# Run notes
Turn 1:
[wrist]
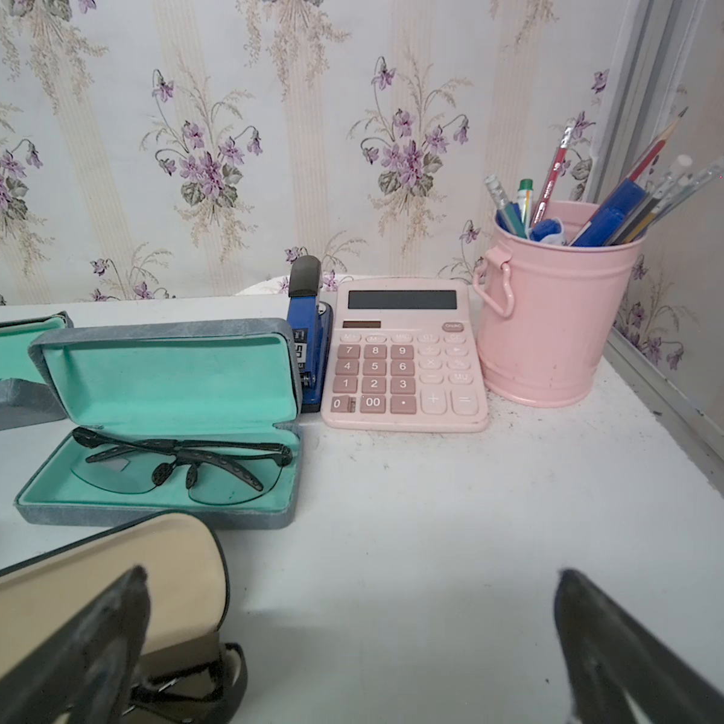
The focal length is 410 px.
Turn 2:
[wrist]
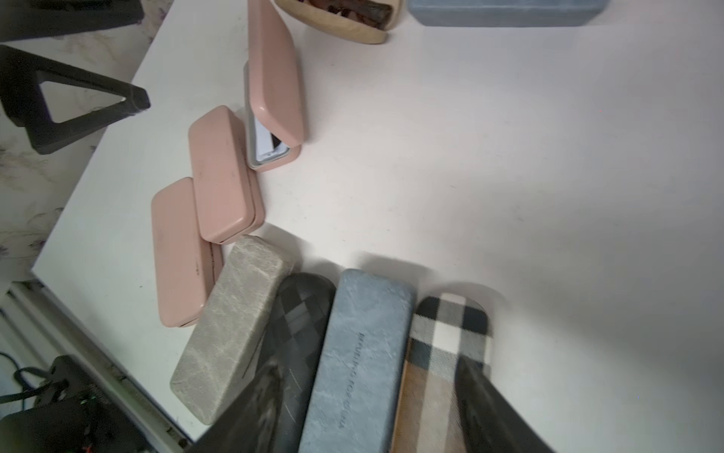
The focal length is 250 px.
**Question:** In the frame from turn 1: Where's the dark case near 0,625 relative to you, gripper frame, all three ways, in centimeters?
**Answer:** 14.5 to the left, 8.3 down, 4.3 forward

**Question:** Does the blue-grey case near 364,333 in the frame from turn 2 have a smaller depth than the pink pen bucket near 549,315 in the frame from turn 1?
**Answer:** Yes.

